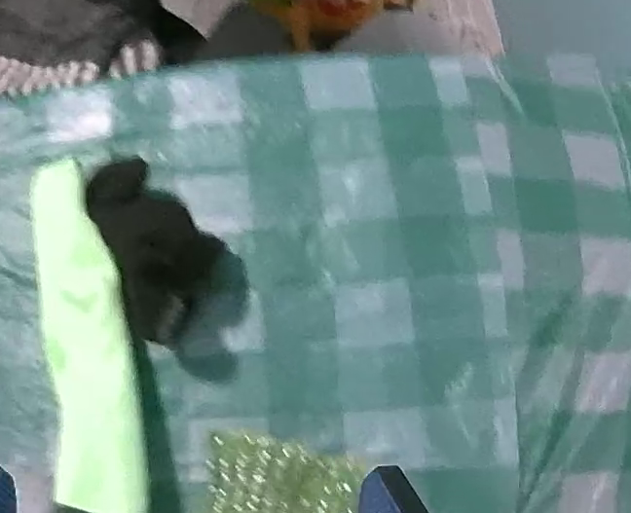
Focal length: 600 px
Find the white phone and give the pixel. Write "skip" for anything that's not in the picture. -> skip
Tell me the distance from the camera to the thin checked tablecloth at (503, 298). [cm] Round it. Write "skip" for anything that's not in the picture. -> about 28 cm
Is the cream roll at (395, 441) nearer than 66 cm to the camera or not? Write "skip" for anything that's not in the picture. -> skip
